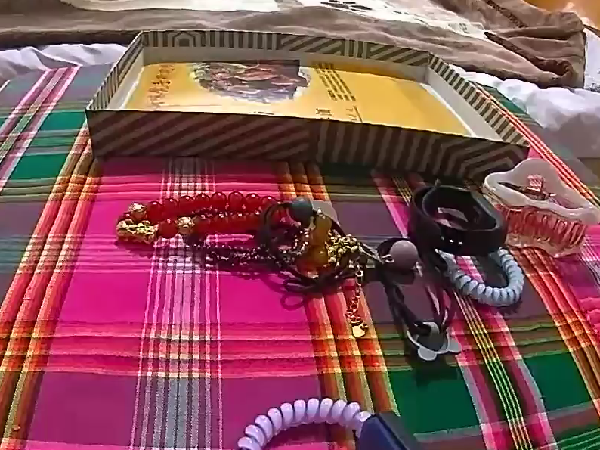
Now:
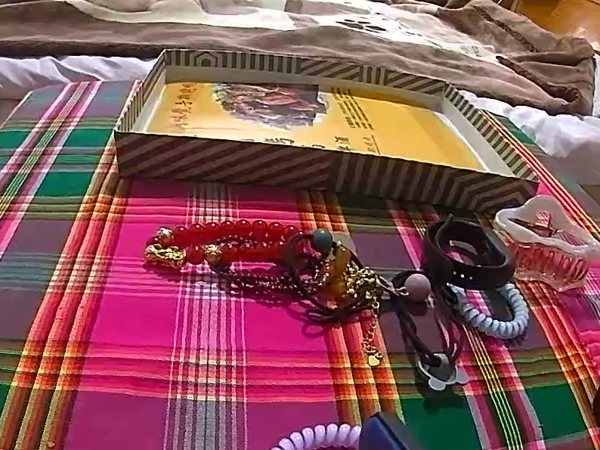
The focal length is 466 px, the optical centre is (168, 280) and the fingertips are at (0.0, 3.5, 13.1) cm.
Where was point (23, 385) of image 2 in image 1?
out of view
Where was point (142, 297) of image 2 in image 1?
[113, 274]
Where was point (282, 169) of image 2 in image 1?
[260, 140]
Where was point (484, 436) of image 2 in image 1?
[481, 408]
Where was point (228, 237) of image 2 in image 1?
[202, 210]
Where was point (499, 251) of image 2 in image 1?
[490, 215]
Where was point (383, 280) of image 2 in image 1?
[367, 248]
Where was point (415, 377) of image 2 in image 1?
[404, 347]
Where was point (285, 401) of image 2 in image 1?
[263, 376]
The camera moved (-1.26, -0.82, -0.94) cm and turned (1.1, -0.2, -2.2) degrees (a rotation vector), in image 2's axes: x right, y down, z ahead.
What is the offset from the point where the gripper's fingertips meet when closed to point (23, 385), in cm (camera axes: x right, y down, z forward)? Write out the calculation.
Match in image 1: out of view, so can't triangulate
Estimated depth: about 19.5 cm
Right of the camera: about -6.4 cm
Down from the camera: about 4.6 cm
Offset = (right, down, depth) - fingertips = (-6.4, 4.6, 19.5) - (0.0, 3.5, 13.1) = (-6.4, 1.1, 6.4) cm
Between the fingers? no
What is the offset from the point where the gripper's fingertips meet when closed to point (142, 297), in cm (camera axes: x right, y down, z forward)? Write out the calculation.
Match in image 1: (113, 274)
Lens distortion: small
Corrected for the turn = (113, 274) rotated by (-1.1, 0.2, 2.2) degrees = (115, 281)
Shift in x = 115 - 142 = -27 px
Pixels from centre = 115 - 168 = -53 px
Depth = (focal length * move right - pixels from centre * move ahead) / shift = (466 * (-1.26) - (-53) * (-0.94)) / (-27) = (-587.16 - 49.82) / (-27) = -636.98 / (-27) = 23.6 cm
Right of the camera = (x - centre x) * depth / focal length = (142 - 168) * 23.6 / 466 = -1.3 cm
Down from the camera = (y - centre y) * depth / focal length = (297 - 280) * 23.6 / 466 = 0.9 cm
Offset = (right, down, depth) - fingertips = (-1.3, 0.9, 23.6) - (0.0, 3.5, 13.1) = (-1.3, -2.6, 10.5) cm
Between the fingers? no
